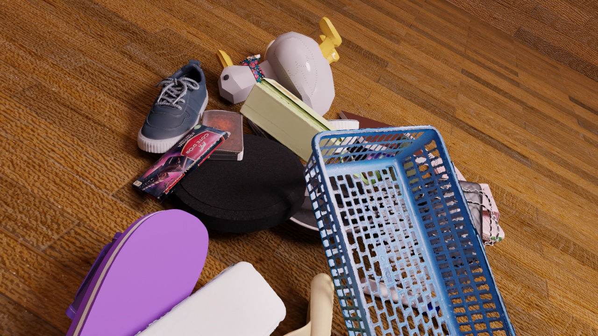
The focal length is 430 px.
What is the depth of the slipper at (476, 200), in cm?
93.8
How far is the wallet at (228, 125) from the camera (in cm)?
73.7
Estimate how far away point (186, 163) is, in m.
0.65
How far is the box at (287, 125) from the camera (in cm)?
78.2
